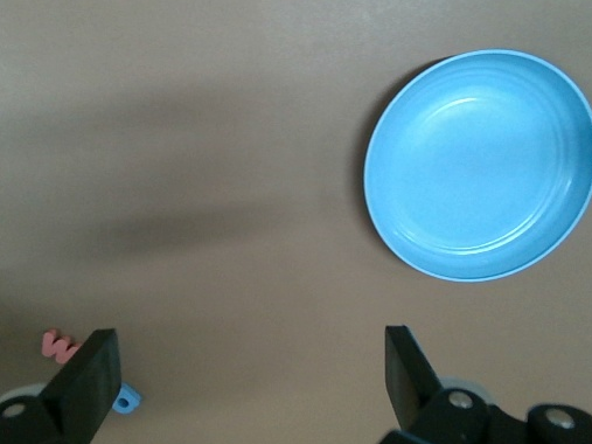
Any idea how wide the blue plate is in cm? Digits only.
19.6
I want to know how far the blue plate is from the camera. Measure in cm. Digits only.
39.1
